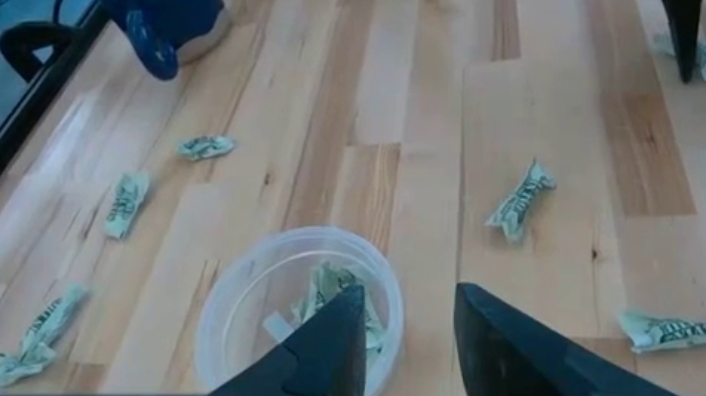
The translucent plastic cup @ (264, 284): how far in front of the fingers, along the direction the hand points? [millimetres] -> 148 mm.
In the gripper's own frame, where vertically is the small pale green-and-white wrapper @ (656, 334) compared with the gripper's line of pointing? [millimetres] -> Down: 73 mm.
How far ahead, along the approach direction, is the small pale green-and-white wrapper @ (656, 334) from the gripper fingers? [millimetres] -> 101 mm.
lateral delta fingertips to the small pale green-and-white wrapper @ (656, 334)
[millimetres] -> Right: 127 mm.
